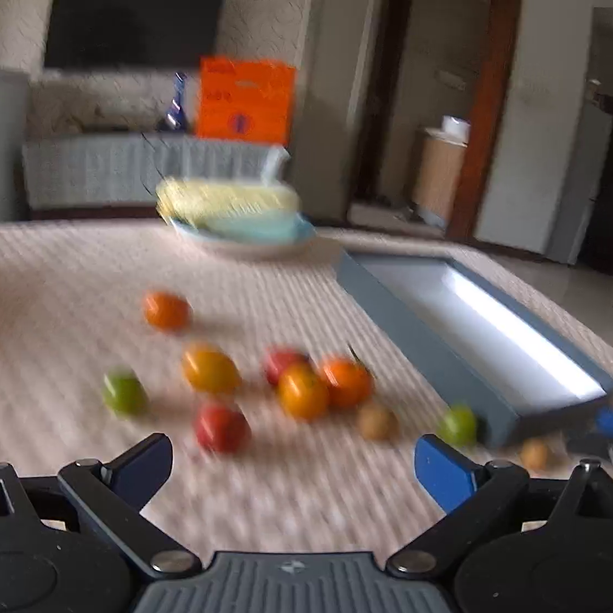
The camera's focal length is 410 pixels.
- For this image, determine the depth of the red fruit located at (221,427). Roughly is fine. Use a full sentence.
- The depth of the red fruit located at (221,427) is 23 cm.
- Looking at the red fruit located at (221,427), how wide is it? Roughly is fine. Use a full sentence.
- The breadth of the red fruit located at (221,427) is about 3 cm.
